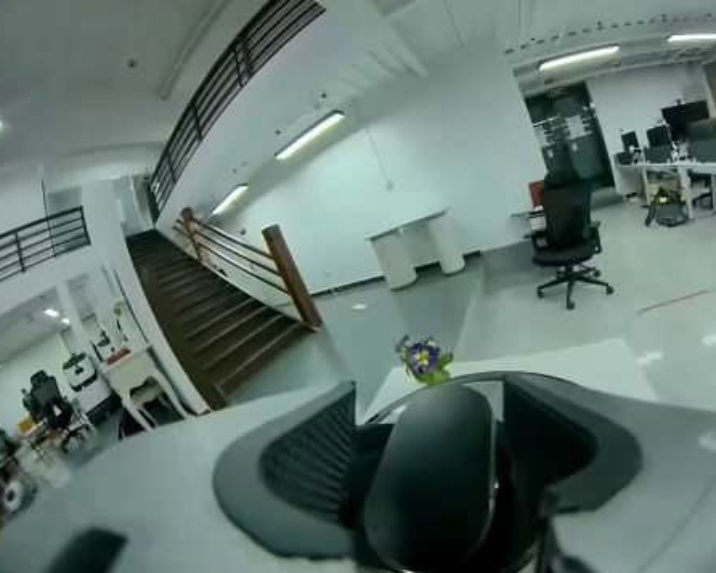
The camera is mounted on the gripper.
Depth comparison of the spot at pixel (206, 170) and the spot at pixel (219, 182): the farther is the spot at pixel (219, 182).
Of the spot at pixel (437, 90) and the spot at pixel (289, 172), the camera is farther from the spot at pixel (289, 172).
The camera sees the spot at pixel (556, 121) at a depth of 312 centimeters.
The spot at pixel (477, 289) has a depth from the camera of 217 centimeters.
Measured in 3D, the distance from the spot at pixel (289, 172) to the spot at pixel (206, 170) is 129 centimeters.
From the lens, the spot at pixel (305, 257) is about 439 centimeters away.
